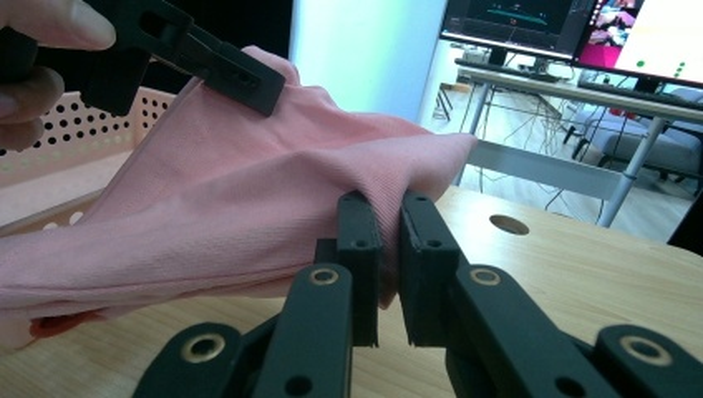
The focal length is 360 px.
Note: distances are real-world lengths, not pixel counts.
Pixel column 601, row 25 and pixel column 304, row 305 sit about 1.91 metres from each other.
Ranking pixel column 378, row 73 and pixel column 304, row 305 by depth, the farther comes out as pixel column 378, row 73.
From where the picture was taken, pixel column 688, row 140 is about 2.50 metres away.
The estimated depth of pixel column 571, row 231 from the camera is 0.47 metres.
As the crow flies, pixel column 266, row 259 to pixel column 688, row 140 is 3.42 metres.
From the look of it, pixel column 266, row 259 is 0.10 metres from the camera.
Seen from the camera, pixel column 601, row 25 lies at a depth of 1.48 metres.
The range from the camera to pixel column 692, row 168 is 2.47 metres.
